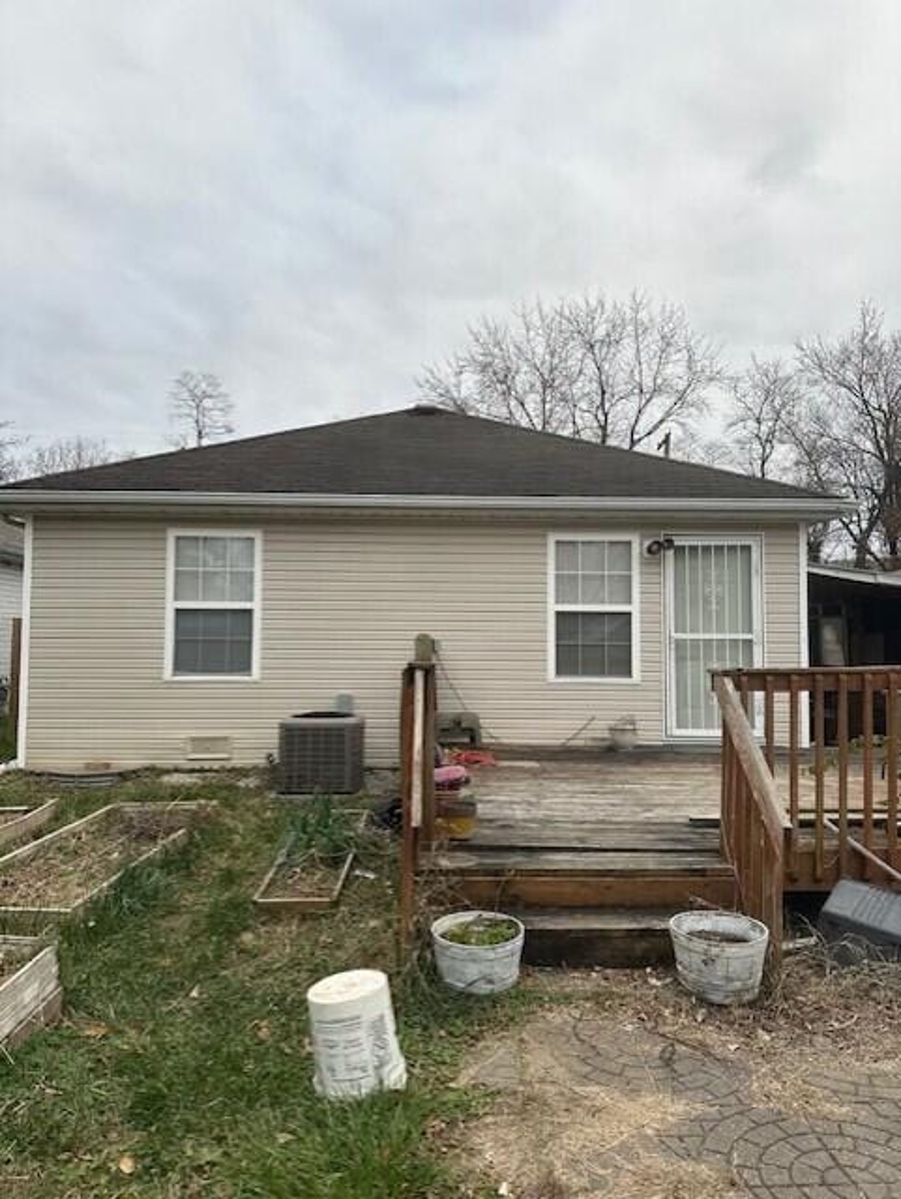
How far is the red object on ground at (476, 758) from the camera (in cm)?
606.2
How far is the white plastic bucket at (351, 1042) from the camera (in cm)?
222.5
